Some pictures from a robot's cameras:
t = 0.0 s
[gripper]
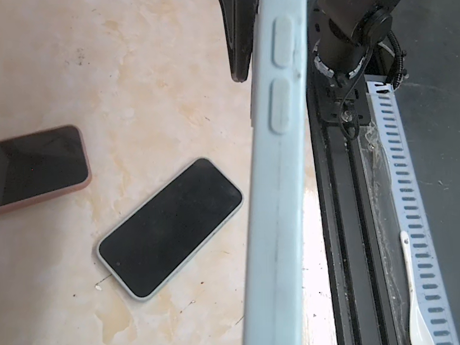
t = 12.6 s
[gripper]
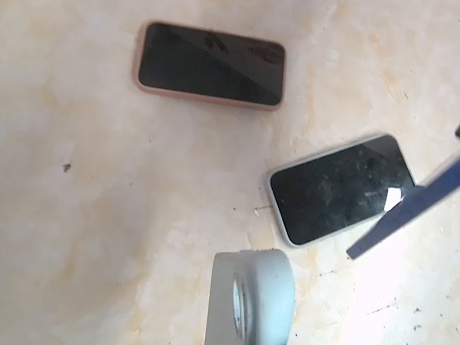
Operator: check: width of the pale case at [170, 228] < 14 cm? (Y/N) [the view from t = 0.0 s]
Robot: Y.
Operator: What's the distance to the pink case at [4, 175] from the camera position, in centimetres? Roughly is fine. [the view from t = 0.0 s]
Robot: It's roughly 38 cm from the lens.
